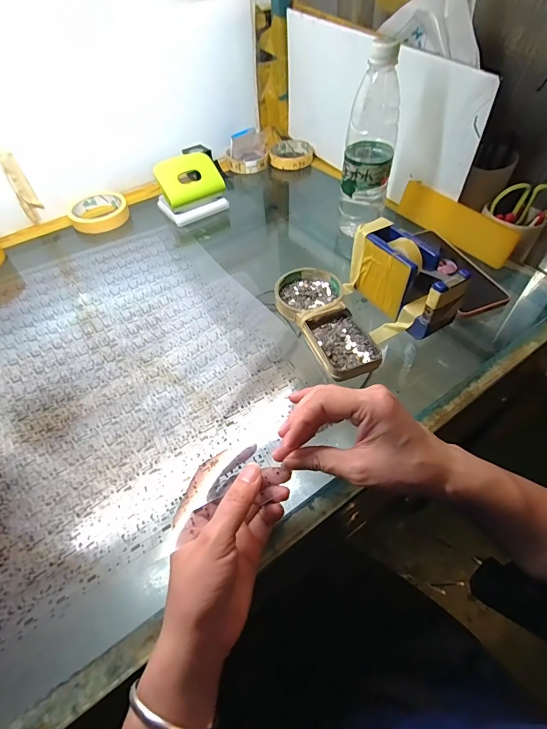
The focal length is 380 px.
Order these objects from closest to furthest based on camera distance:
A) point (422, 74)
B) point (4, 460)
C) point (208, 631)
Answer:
point (208, 631)
point (4, 460)
point (422, 74)

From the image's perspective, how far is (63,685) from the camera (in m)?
0.26

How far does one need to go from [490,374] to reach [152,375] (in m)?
0.37

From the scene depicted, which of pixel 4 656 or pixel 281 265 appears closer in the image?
pixel 4 656

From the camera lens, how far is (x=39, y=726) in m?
0.25

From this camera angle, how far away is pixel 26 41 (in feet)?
2.00

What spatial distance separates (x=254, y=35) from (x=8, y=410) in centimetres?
72.7

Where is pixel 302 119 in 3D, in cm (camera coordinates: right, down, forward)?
(5.7, -48.3, 74.6)

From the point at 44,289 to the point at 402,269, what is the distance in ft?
1.56

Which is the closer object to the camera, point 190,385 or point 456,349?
point 190,385

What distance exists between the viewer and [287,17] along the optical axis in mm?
654

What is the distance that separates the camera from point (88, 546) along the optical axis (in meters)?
0.29

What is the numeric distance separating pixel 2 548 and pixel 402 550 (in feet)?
3.25

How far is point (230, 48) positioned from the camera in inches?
25.87

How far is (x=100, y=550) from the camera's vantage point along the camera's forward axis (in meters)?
0.28

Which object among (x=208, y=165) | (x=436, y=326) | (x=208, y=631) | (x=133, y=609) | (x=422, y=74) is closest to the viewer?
(x=208, y=631)

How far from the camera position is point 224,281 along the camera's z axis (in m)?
0.52

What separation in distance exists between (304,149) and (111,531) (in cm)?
77.5

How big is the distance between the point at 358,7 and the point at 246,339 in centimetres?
76.6

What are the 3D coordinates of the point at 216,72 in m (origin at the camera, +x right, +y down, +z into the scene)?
(-0.101, -0.519, 0.671)

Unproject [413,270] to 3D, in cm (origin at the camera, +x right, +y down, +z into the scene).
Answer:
(14.9, -10.0, 40.4)

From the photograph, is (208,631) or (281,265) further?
(281,265)

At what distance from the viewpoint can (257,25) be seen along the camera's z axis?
2.252 feet
